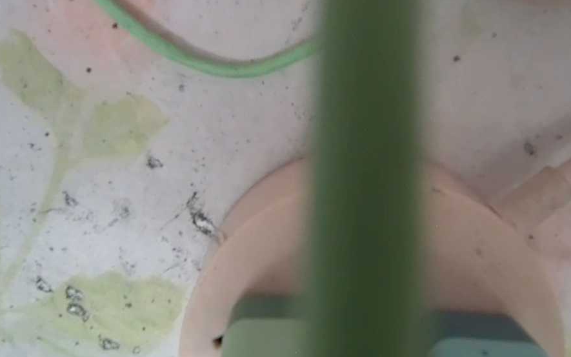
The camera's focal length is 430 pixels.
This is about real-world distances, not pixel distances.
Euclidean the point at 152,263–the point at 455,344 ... 92 mm
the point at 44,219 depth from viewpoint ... 138 mm
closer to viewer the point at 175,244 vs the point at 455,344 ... the point at 455,344
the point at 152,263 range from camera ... 141 mm
